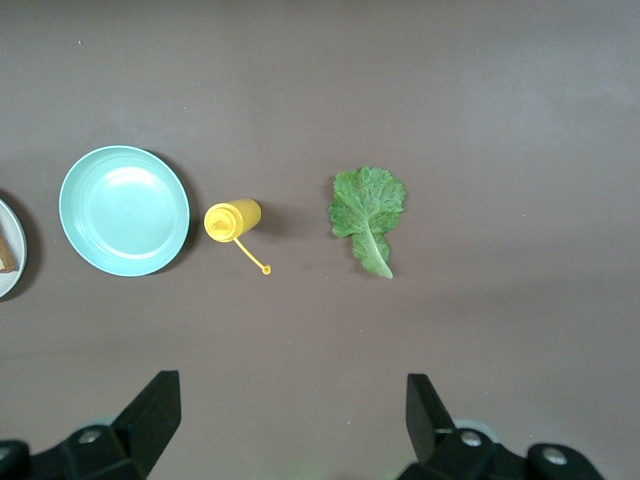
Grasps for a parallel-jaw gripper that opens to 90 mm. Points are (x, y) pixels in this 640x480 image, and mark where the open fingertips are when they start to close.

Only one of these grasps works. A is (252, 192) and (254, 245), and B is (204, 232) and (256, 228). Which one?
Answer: B

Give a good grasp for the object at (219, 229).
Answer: [[216, 196], [241, 244]]

